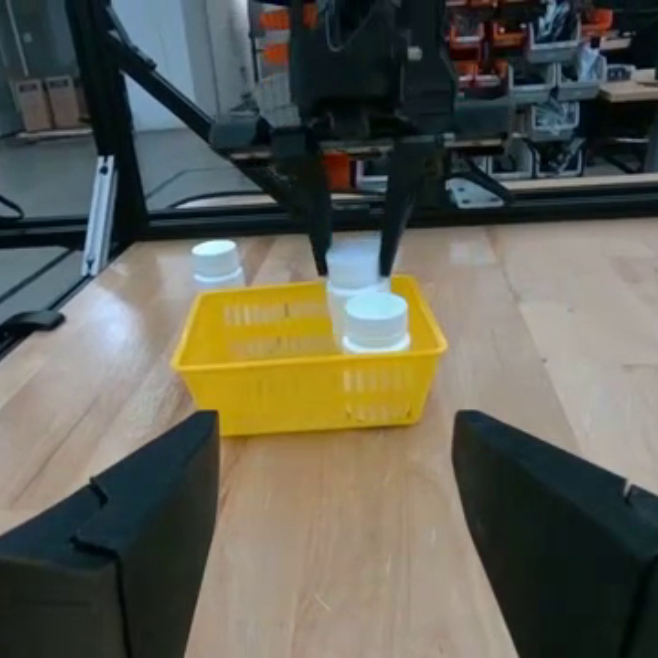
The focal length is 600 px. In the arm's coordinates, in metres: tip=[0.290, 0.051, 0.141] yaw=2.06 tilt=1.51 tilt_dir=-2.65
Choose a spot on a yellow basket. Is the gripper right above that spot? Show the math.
Yellow basket: at (264, 368)
Where the gripper would land: below the image
Offset right in the image ~ -0.028 m
Offset up in the image ~ 0.195 m
Image right, in the arm's axes = (cos(yaw), sin(yaw)) = (cos(2.06), sin(2.06)) = (-0.470, 0.883)
Image up, in the arm's axes = (-sin(yaw), cos(yaw)) = (-0.883, -0.470)
Move = offset right * image right + offset up * image up = -0.028 * (-0.470, 0.883) + 0.195 * (-0.883, -0.470) = (-0.159, -0.116) m
New position = tip + move = (0.290, 0.051) + (-0.159, -0.116) = (0.131, -0.065) m
Distance to move = sqrt((-0.159)**2 + (-0.116)**2) = 0.197 m
Lined up (within 0.02 m)? 0.197 >= 0.02, so no
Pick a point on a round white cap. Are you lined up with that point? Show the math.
Round white cap: at (214, 254)
Where the gripper would land: below the image
Offset right in the image ~ -0.067 m
Offset up in the image ~ 0.354 m
Image right, in the arm's axes = (cos(yaw), sin(yaw)) = (cos(2.06), sin(2.06)) = (-0.470, 0.883)
Image up, in the arm's axes = (-sin(yaw), cos(yaw)) = (-0.883, -0.470)
Move = offset right * image right + offset up * image up = -0.067 * (-0.470, 0.883) + 0.354 * (-0.883, -0.470) = (-0.281, -0.226) m
New position = tip + move = (0.290, 0.051) + (-0.281, -0.226) = (0.009, -0.175) m
Distance to move = sqrt((-0.281)**2 + (-0.226)**2) = 0.361 m
Lined up (within 0.02 m)? 0.361 >= 0.02, so no
